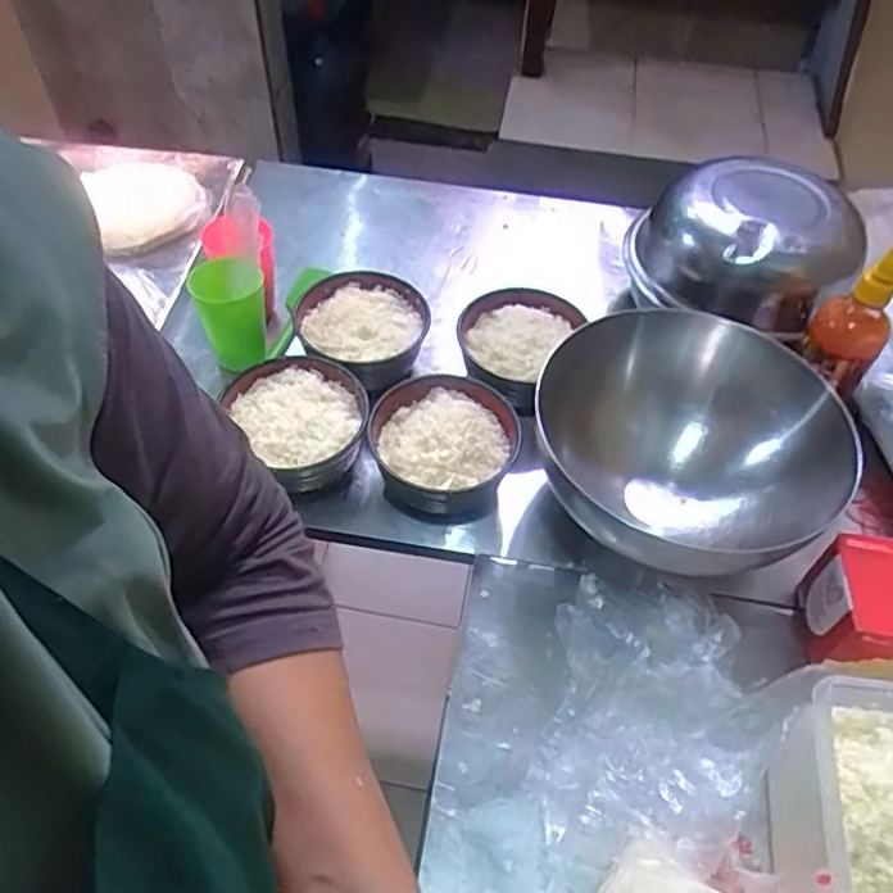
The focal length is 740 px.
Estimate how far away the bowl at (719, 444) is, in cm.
68.4
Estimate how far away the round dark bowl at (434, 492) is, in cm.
72.9
